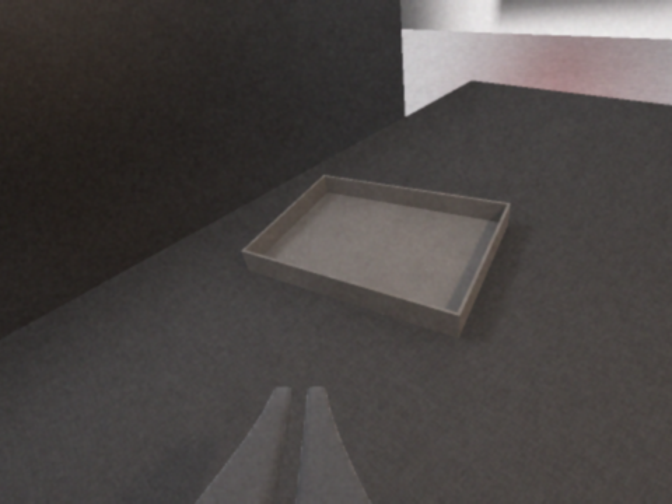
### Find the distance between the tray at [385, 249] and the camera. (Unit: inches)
around 14.8 inches

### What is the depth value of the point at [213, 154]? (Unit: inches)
around 24.0 inches

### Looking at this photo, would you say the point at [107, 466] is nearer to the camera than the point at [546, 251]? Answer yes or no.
yes

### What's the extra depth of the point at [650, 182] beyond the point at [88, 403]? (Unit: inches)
around 4.1 inches

